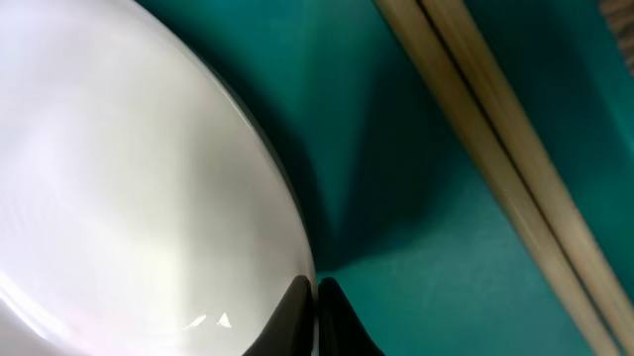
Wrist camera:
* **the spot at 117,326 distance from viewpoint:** 5.5 in
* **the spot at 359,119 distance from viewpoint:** 3.4 in
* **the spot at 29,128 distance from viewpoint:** 4.6 in
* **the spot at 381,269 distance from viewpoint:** 4.0 in
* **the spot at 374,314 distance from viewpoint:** 4.3 in
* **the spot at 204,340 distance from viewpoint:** 5.0 in
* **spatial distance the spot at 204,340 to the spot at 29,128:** 4.1 in
